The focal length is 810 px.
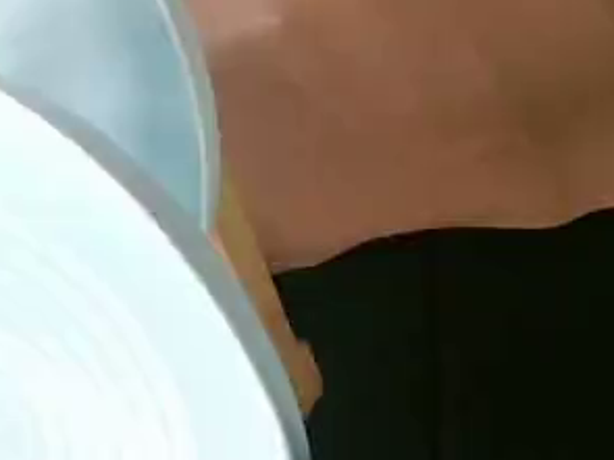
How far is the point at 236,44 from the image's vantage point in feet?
1.70

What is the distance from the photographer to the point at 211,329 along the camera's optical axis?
5.69 inches

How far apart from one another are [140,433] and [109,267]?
0.130ft

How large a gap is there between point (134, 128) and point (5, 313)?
2.43 inches

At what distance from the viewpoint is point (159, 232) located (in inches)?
5.28

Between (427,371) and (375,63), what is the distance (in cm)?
31.8

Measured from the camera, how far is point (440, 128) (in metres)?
0.59

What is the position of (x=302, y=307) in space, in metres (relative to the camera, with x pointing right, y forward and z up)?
(-0.003, 0.819, -0.078)

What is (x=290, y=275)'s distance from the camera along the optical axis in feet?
2.76

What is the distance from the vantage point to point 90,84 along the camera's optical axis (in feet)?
0.71

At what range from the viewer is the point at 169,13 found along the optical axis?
188 millimetres

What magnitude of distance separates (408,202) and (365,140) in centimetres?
10.6

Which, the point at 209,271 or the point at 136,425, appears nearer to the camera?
the point at 209,271

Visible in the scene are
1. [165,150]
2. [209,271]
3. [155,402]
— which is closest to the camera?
[209,271]

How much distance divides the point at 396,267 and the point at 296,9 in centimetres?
35.2

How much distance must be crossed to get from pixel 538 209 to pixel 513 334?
0.11 meters

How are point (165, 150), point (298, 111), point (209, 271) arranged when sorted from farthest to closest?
1. point (298, 111)
2. point (165, 150)
3. point (209, 271)

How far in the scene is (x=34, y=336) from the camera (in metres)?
0.17

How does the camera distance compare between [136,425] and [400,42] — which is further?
[400,42]

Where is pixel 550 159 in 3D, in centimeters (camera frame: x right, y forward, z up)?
(19.0, 61.6, 5.5)

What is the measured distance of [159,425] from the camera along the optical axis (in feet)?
0.55

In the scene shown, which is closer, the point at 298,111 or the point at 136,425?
the point at 136,425

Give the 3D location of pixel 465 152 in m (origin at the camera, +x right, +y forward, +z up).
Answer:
(0.122, 0.615, 0.059)
